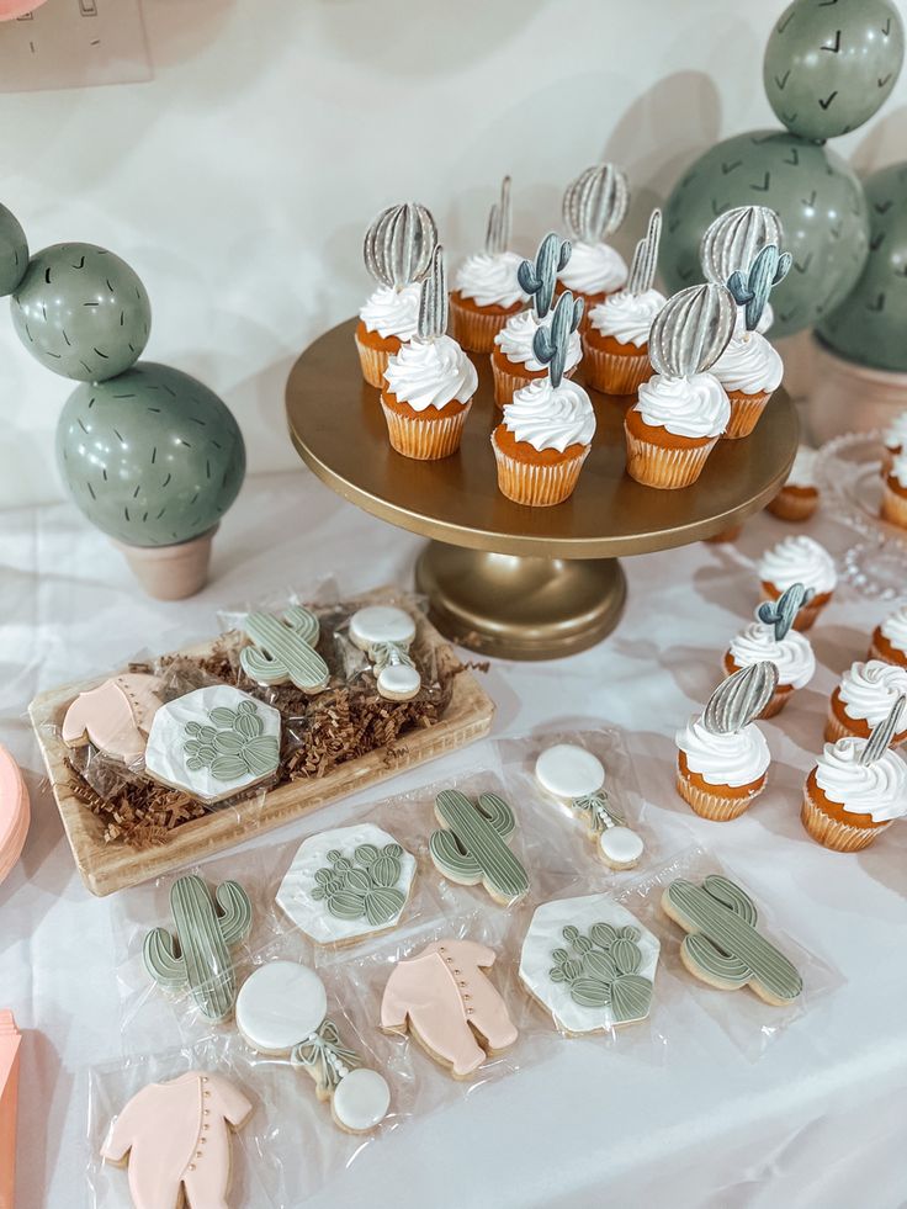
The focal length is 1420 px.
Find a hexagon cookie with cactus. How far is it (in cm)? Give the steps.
Position in the image: (213, 743)
Opposite edges: (146, 752), (280, 732)
Size in pixels = √((280 − 146)² + (752 − 732)²) = 135 px
Real size ≈ 7.7 cm
Depth = focal length × real size ÷ size in pixels = 1420 × 7.7 ÷ 135 = 81.0 cm
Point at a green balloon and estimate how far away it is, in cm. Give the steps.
Position in the image: (797, 205)
Opposite edges: (679, 180), (864, 254)
Size in pixels = √((864 − 679)² + (254 − 180)²) = 199 px
Real size ≈ 13.1 cm
Depth = focal length × real size ÷ size in pixels = 1420 × 13.1 ÷ 199 = 93.5 cm
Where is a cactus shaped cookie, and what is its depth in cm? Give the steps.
Position in the image: (201, 944)
Opposite edges: (202, 1014), (203, 881)
Size in pixels = √((203 − 202)² + (1014 − 881)²) = 133 px
Real size ≈ 6.9 cm
Depth = focal length × real size ÷ size in pixels = 1420 × 6.9 ÷ 133 = 73.7 cm
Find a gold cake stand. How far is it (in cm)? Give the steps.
Position in the image: (500, 537)
Opposite edges: (301, 456), (759, 508)
Size in pixels = √((759 − 301)² + (508 − 456)²) = 461 px
Real size ≈ 27.5 cm
Depth = focal length × real size ÷ size in pixels = 1420 × 27.5 ÷ 461 = 84.7 cm
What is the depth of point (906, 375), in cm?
106.2
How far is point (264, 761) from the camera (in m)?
0.80
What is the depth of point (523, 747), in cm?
86.1
